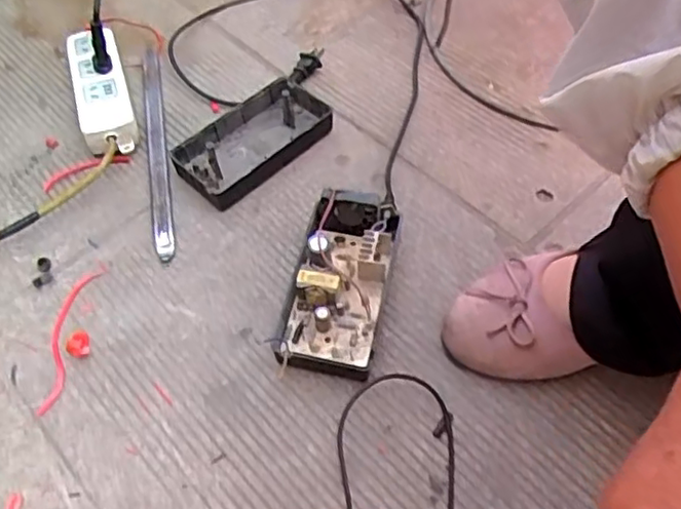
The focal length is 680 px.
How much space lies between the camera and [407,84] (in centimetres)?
71.8

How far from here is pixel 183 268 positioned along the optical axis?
1.967 ft

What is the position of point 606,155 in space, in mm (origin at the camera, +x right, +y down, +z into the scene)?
(109, -41, 282)

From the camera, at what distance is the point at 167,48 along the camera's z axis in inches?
29.08

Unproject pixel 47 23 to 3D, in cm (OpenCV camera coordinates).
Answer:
(-35.6, -28.1, 79.7)

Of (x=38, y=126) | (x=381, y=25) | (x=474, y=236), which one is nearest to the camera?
(x=474, y=236)

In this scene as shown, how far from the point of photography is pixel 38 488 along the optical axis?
0.495 metres

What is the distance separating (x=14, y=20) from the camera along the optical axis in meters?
0.802

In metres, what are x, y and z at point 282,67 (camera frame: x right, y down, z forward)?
(-0.064, -0.208, 0.742)

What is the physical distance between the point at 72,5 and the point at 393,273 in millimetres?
549

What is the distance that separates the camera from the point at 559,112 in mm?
284

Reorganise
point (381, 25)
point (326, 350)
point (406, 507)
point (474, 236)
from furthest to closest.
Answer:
point (381, 25), point (474, 236), point (326, 350), point (406, 507)

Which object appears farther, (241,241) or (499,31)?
(499,31)

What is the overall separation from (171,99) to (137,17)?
5.74 inches

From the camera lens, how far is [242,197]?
24.97 inches

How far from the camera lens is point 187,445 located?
0.511m

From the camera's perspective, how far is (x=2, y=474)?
500 millimetres

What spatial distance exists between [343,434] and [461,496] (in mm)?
94

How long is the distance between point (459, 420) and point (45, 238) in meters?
0.398

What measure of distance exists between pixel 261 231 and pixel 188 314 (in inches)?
4.05

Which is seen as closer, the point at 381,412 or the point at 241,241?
the point at 381,412

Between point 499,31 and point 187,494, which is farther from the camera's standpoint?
point 499,31

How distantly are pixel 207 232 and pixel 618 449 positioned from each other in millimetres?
380
